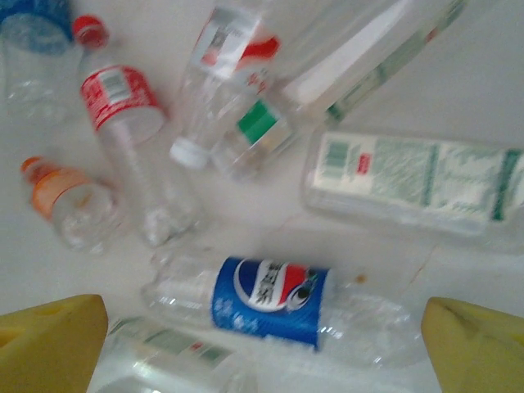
Prompt: How far does the Pepsi bottle located at (270,304) sit from the gripper fingertips (centimetres)?
Response: approx 12.4 centimetres

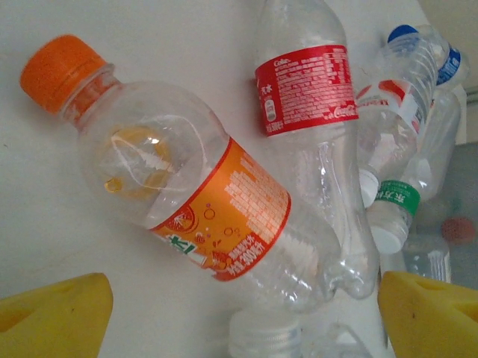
Prompt: How far does the red-labelled bottle located at (306,89) sit from the gripper fingertips (centimetres)?
Response: approx 12.2 centimetres

